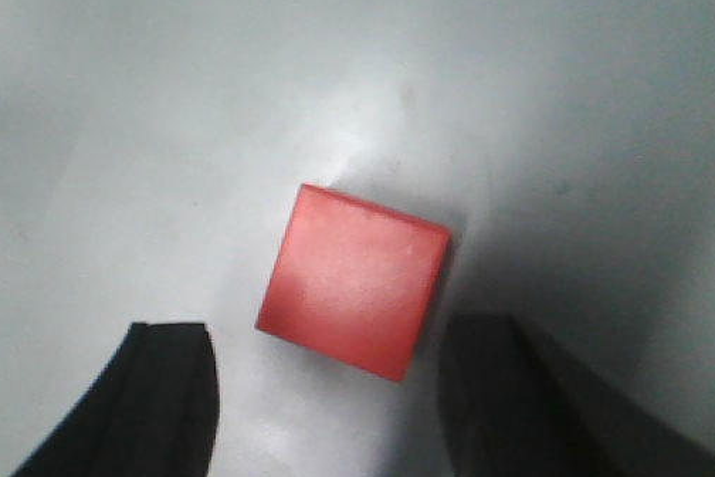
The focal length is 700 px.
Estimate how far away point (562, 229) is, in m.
0.180
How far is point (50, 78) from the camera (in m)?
0.201
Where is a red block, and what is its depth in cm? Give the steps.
Location: (359, 263)
Edges: (278, 258), (427, 306)
Size in pixels = sqrt((427 - 278)^2 + (306 - 258)^2) = 157 px
Physical size: about 3.3 cm
Distance from the camera = focal length * physical size / size in pixels = 700 * 3.3 / 157 = 14.7 cm
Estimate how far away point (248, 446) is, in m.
0.191
